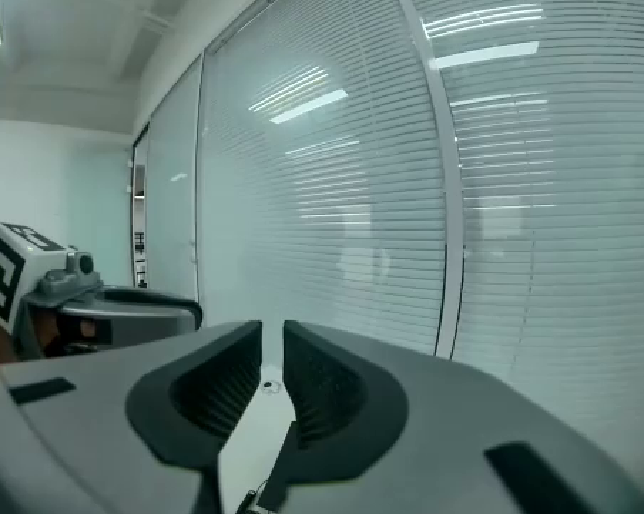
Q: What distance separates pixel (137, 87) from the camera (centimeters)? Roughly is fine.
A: About 166cm from the camera.
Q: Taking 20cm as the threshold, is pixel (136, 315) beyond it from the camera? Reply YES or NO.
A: NO.
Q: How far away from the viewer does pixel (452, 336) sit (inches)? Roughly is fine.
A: About 17in.
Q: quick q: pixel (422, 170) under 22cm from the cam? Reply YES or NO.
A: NO.
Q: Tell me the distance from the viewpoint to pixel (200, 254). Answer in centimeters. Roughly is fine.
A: 98cm from the camera.
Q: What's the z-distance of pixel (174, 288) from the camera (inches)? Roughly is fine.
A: Its depth is about 47in.
